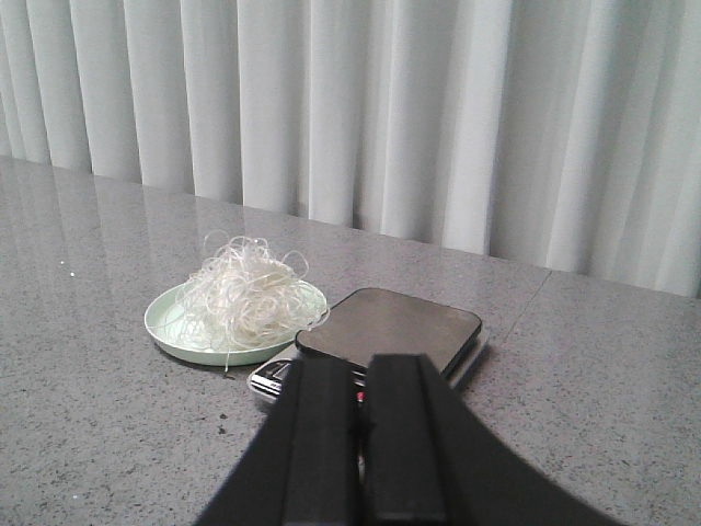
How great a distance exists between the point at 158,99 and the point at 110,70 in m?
0.133

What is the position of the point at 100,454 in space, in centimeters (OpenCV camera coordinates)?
(-17.7, 14.6, 39.0)

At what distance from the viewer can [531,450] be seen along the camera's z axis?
405mm

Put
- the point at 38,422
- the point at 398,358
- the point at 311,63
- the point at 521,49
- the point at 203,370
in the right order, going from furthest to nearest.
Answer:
the point at 311,63 → the point at 521,49 → the point at 203,370 → the point at 38,422 → the point at 398,358

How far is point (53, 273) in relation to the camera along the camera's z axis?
0.692 meters

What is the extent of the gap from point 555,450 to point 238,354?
272 millimetres

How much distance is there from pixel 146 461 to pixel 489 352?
32.3 centimetres

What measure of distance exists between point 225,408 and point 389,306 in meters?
0.189

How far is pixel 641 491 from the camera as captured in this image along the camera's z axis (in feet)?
1.209

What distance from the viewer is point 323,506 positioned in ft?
0.223

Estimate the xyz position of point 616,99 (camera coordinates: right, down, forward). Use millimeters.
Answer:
(330, -186, 669)

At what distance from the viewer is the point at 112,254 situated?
759 mm

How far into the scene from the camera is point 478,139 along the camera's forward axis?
2.483 ft

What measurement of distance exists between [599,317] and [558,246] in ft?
0.518

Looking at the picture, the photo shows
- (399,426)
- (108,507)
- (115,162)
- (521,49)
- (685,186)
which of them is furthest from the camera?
(115,162)

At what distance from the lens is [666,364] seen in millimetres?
523

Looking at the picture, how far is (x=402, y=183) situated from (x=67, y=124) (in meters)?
0.808

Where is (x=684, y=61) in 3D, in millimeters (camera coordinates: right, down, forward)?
(386, -216, 623)

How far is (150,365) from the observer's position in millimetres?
499

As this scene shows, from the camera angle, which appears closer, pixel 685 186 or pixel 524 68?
pixel 685 186

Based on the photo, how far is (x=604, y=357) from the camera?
20.89 inches

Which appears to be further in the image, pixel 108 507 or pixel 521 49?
pixel 521 49

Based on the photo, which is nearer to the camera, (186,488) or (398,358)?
(398,358)
